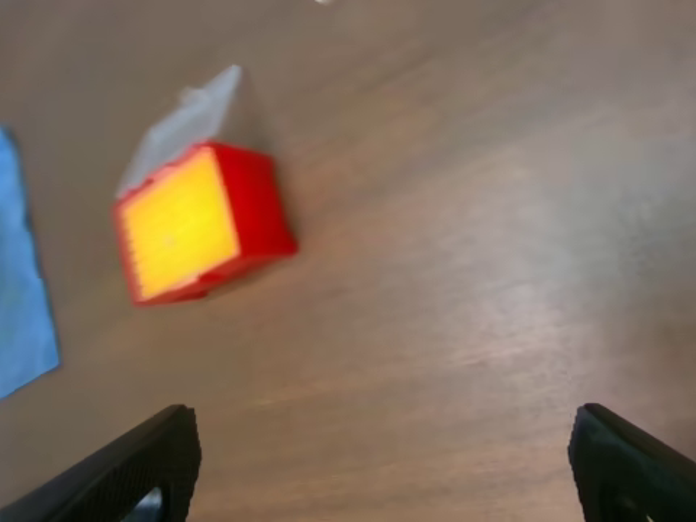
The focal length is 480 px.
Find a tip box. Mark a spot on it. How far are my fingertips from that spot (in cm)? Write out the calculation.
Where the fingertips would meet: at (384, 410), depth ~ 9.9 cm
Tip box: at (200, 222), depth ~ 32.5 cm
Ahead = object depth - fingertip depth = 32.5 - 9.9 = 22.6 cm
Right of the fingertips ~ -12.5 cm
Down from the fingertips ~ -5.9 cm
Straight-line distance = sqrt(ahead**2 + right**2 + down**2) = sqrt(22.6**2 + (-12.5)**2 + (-5.9)**2) = 26.5 cm
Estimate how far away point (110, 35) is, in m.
0.47
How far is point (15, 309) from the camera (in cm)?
57.4
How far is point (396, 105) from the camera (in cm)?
31.4
